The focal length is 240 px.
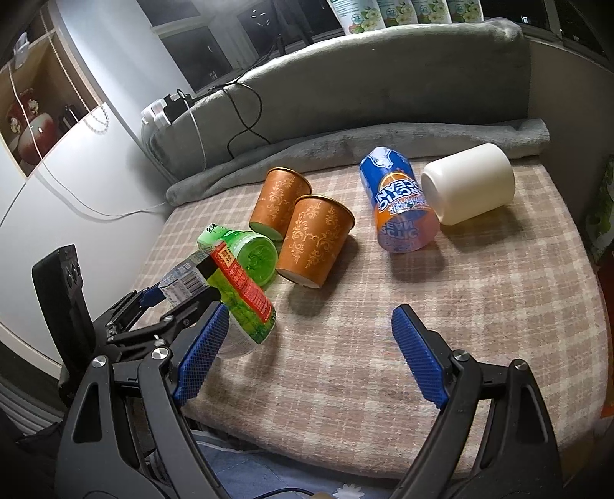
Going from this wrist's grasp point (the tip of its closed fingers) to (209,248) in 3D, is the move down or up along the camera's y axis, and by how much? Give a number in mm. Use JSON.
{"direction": "up", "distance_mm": 31}

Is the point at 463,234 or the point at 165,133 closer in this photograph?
the point at 463,234

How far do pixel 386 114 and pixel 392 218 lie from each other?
0.224 metres

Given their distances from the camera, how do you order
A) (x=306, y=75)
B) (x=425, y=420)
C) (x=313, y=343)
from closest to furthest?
1. (x=425, y=420)
2. (x=313, y=343)
3. (x=306, y=75)

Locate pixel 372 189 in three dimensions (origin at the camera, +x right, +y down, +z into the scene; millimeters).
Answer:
(68, -56, 242)

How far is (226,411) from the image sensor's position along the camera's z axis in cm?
19.8

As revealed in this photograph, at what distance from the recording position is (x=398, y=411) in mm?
148

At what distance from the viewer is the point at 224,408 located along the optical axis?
201 mm

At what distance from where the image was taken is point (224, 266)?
179 millimetres

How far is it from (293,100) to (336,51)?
0.115 m

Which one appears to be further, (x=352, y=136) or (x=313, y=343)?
(x=352, y=136)

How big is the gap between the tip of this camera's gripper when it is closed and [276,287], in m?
0.158

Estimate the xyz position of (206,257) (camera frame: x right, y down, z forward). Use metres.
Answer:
(-0.079, 0.011, 0.170)

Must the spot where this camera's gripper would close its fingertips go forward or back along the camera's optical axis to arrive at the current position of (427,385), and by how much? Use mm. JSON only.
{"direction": "back", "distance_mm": 62}

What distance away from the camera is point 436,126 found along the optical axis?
0.273 m

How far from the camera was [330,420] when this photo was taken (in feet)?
0.535

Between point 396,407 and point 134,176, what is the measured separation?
73.2 cm

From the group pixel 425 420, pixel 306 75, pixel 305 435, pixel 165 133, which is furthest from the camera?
pixel 165 133

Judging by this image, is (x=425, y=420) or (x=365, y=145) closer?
(x=425, y=420)

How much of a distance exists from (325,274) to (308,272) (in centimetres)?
2.2

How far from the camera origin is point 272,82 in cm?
32.1

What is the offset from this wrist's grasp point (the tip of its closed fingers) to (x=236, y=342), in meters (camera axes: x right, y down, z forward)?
(-0.063, 0.049, 0.054)

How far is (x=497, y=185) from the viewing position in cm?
17.6

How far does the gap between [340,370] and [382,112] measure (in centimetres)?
35.9

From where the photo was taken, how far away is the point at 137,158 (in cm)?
50.9

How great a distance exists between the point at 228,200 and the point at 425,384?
1.531 feet

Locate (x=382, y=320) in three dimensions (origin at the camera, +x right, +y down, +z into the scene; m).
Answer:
(0.069, 0.072, 0.204)
